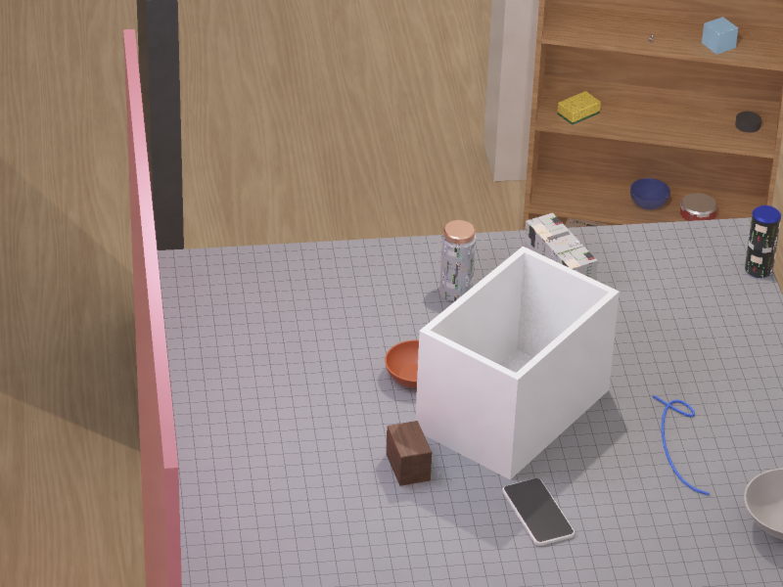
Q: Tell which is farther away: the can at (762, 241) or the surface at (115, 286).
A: the surface at (115, 286)
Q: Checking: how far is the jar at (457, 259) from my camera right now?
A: approximately 4.77 m
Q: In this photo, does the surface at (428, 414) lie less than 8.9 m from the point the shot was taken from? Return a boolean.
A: true
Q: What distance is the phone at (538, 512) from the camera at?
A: approximately 4.39 m
